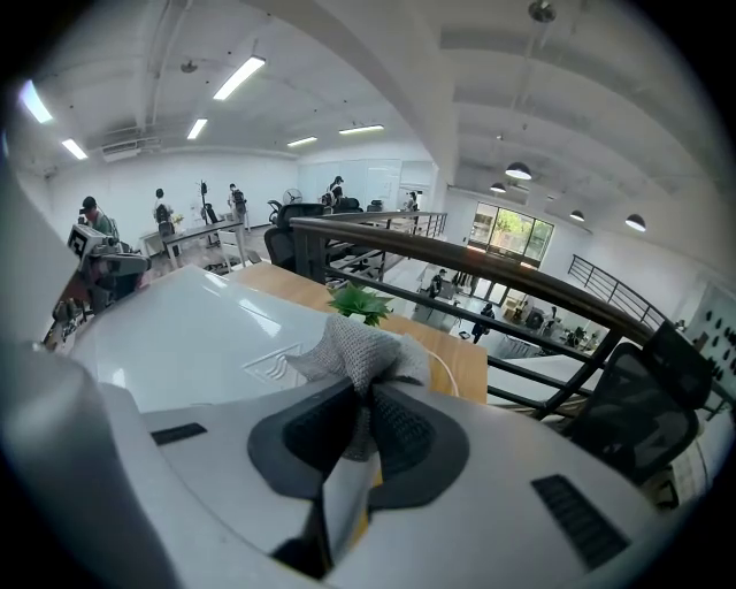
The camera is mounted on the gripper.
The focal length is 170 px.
- straight-line distance the grey cloth located at [351, 351] to point [307, 140]: 672cm
- estimated depth of the grey cloth located at [351, 351]: 11cm
- point [447, 182] camera distance: 538cm
- point [317, 151] range from camera: 480cm
